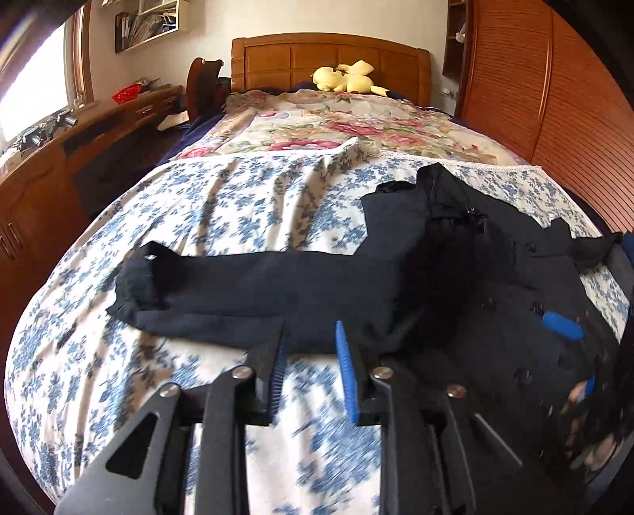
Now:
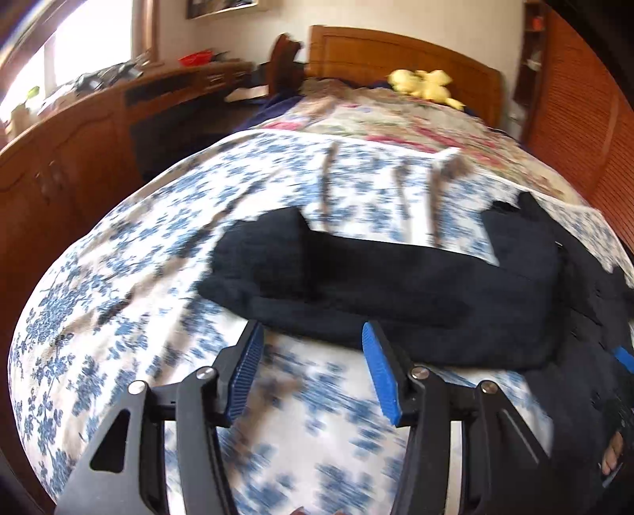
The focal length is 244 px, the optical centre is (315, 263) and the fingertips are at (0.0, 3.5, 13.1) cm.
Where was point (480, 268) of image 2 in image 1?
[317, 261]
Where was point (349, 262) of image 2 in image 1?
[187, 277]
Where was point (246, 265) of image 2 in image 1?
[128, 290]
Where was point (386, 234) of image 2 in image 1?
[250, 243]
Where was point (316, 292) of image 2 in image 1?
[163, 302]
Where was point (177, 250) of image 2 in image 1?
[101, 286]
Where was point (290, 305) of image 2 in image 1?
[154, 314]
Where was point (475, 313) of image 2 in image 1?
[305, 302]
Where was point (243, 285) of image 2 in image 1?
[131, 305]
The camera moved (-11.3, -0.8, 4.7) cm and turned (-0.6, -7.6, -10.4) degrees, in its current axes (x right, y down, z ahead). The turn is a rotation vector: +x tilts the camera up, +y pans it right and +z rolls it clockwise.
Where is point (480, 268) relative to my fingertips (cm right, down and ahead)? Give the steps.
In image 1: (317, 261)
Lens distortion: too large to triangulate
Depth by eye ≈ 19.2 cm
Right of the camera ≈ 15.6 cm
Down from the camera ≈ 0.5 cm
From the fingertips = (right, down, depth) - fingertips = (15.6, 0.5, 19.2) - (0.0, 3.5, 13.1) = (15.6, -3.0, 6.1) cm
Between the fingers? no
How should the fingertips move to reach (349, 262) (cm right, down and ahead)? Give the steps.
In image 1: (187, 277)
Lens distortion: too large to triangulate
Depth by eye ≈ 19.5 cm
Right of the camera = (x - centre x) · depth / focal length = (349 - 315) · 19.5 / 244 = 2.7 cm
Down from the camera = (y - centre y) · depth / focal length = (262 - 263) · 19.5 / 244 = -0.1 cm
From the fingertips = (right, down, depth) - fingertips = (2.7, -0.1, 19.5) - (0.0, 3.5, 13.1) = (2.7, -3.6, 6.4) cm
Between the fingers? no
